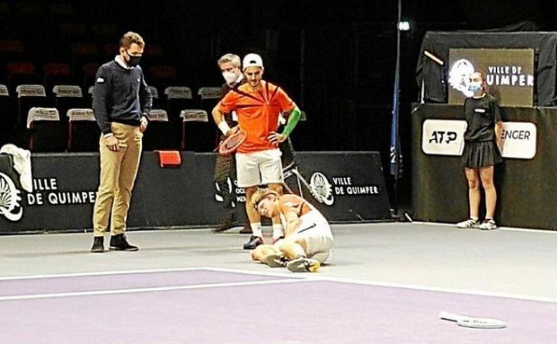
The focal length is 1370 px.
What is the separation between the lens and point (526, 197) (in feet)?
56.4

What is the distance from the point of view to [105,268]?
12.1 metres

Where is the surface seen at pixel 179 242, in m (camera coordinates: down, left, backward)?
(0.76, 1.07, -14.88)

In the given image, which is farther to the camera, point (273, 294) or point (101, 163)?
point (101, 163)

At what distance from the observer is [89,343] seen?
7.83m

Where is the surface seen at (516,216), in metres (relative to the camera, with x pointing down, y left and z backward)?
(0.57, -3.00, -17.31)

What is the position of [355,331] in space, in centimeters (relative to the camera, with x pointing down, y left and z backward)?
(98, -47, -841)

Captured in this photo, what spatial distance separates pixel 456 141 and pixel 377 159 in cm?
115

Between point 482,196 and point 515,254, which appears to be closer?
point 515,254

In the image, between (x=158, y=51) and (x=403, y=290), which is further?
(x=158, y=51)

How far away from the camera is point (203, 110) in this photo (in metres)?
21.5

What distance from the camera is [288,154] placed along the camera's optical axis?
15.5 meters

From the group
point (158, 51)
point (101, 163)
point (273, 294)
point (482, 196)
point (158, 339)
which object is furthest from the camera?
point (158, 51)

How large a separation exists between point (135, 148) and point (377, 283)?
354 cm

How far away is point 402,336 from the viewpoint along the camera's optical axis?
8.26m

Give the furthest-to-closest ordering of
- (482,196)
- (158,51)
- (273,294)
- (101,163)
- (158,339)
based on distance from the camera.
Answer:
(158,51) → (482,196) → (101,163) → (273,294) → (158,339)

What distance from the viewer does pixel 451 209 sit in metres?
18.0

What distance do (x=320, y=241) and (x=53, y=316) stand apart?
3.63 meters

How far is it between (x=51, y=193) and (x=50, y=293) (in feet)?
18.3

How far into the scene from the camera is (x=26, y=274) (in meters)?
11.6

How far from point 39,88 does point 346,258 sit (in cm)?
837

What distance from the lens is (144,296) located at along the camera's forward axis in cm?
1005

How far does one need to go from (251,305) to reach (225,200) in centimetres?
650
